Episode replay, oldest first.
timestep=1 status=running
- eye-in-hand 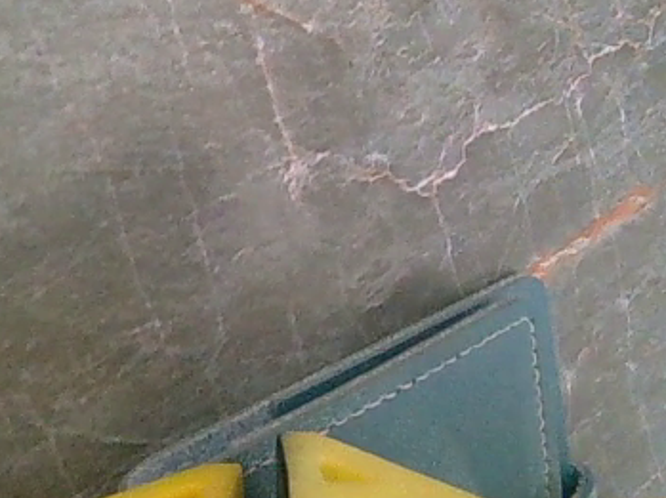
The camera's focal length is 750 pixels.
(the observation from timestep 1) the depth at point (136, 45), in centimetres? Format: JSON {"estimate_cm": 8.8}
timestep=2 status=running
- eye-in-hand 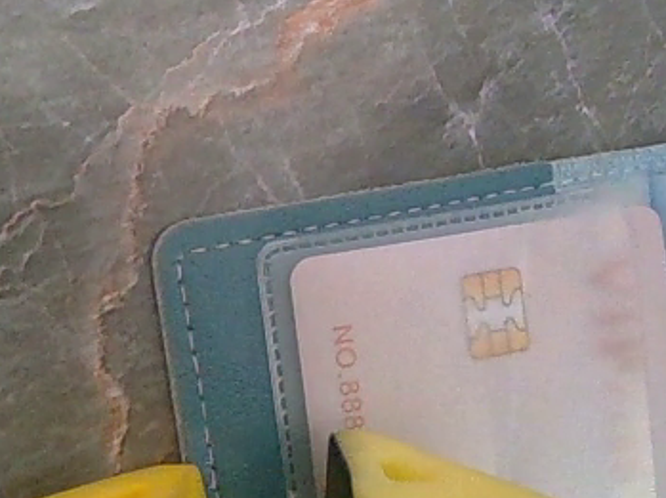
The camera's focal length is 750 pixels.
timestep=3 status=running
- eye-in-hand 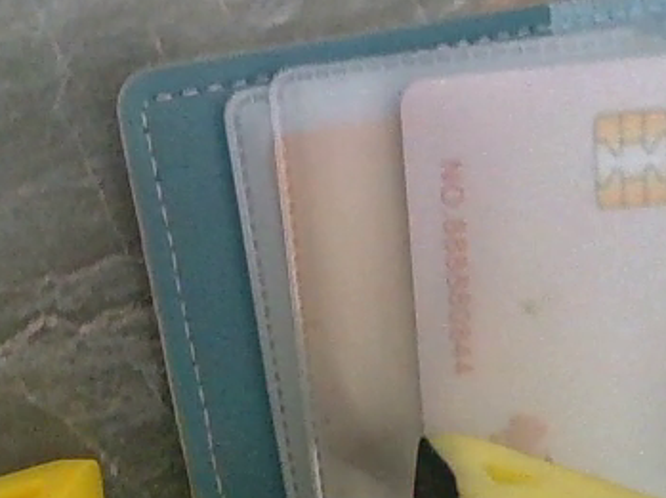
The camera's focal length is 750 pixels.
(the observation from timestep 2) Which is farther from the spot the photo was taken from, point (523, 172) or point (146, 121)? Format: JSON {"estimate": "point (523, 172)"}
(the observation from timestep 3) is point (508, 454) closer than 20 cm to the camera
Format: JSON {"estimate": true}
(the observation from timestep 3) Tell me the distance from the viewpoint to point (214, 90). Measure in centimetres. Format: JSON {"estimate_cm": 8.7}
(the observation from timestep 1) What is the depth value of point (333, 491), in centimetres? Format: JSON {"estimate_cm": 7.8}
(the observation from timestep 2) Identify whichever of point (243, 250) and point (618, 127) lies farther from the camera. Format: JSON {"estimate": "point (618, 127)"}
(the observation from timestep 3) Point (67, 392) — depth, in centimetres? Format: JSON {"estimate_cm": 9.3}
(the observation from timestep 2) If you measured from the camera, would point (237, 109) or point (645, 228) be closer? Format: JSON {"estimate": "point (237, 109)"}
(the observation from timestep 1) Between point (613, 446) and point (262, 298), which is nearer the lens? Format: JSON {"estimate": "point (262, 298)"}
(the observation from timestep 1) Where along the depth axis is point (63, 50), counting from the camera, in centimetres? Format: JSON {"estimate_cm": 8.3}
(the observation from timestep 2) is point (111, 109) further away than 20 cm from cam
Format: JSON {"estimate": false}
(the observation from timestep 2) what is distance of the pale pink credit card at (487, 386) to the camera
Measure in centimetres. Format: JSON {"estimate_cm": 10.6}
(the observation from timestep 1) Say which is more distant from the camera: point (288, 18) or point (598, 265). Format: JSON {"estimate": "point (598, 265)"}
